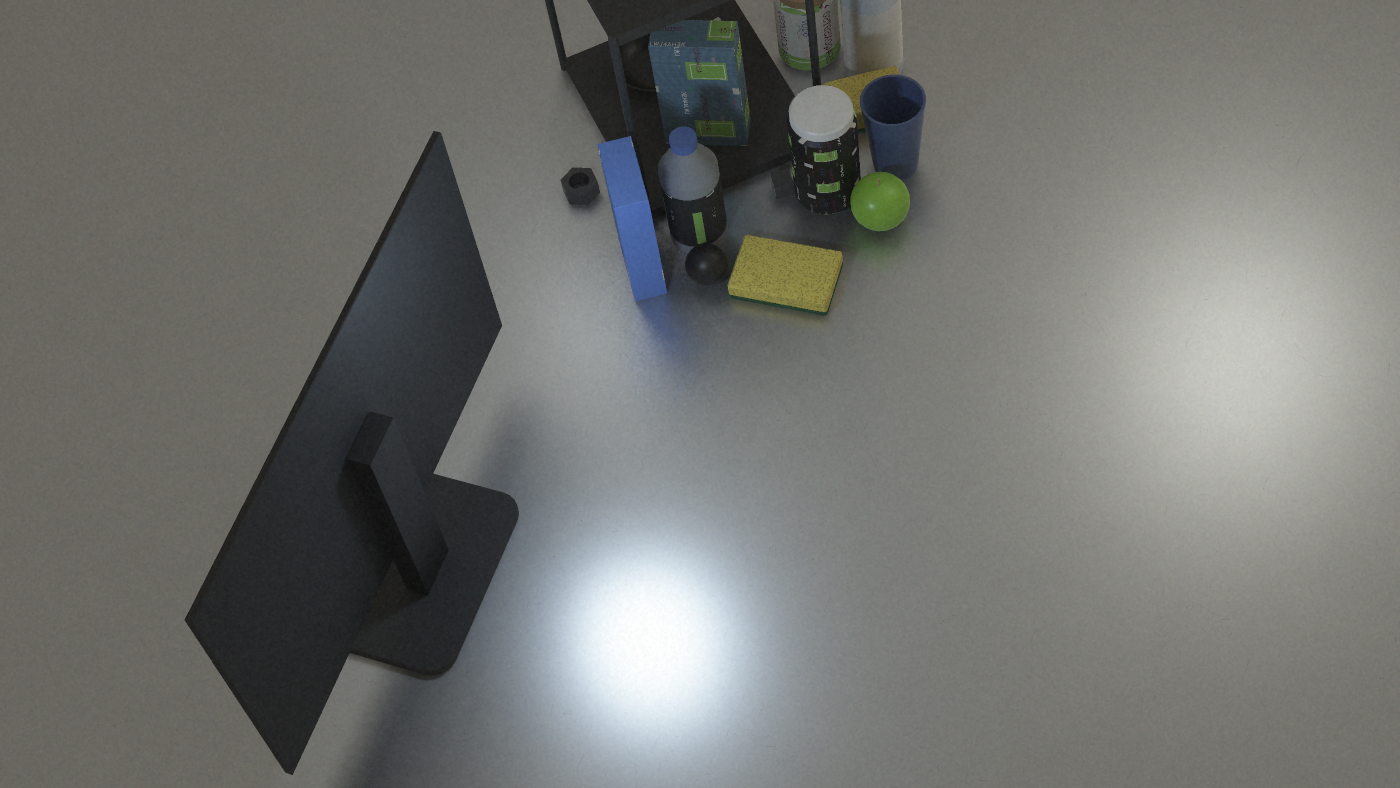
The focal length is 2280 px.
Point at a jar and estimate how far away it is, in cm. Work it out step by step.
Pixel: (823, 148)
Endpoints: (790, 152), (858, 147)
Apparent size = √((858 - 790)² + (152 - 147)²) = 68 px
True size ≈ 7.5 cm
Distance = focal length × true size / apparent size = 2280 × 7.5 / 68 = 251.5 cm
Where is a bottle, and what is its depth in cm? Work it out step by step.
Pixel: (692, 192)
Endpoints: (662, 193), (720, 183)
Apparent size = √((720 - 662)² + (193 - 183)²) = 59 px
True size ≈ 6.5 cm
Distance = focal length × true size / apparent size = 2280 × 6.5 / 59 = 251.2 cm
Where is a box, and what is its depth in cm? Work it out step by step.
Pixel: (701, 80)
Endpoints: (656, 90), (744, 78)
Apparent size = √((744 - 656)² + (90 - 78)²) = 89 px
True size ≈ 10.3 cm
Distance = focal length × true size / apparent size = 2280 × 10.3 / 89 = 263.9 cm
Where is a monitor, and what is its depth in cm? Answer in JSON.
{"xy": [361, 482], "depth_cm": 219.0}
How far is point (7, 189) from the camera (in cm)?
274.0
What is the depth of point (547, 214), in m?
2.637
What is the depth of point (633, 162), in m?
2.441
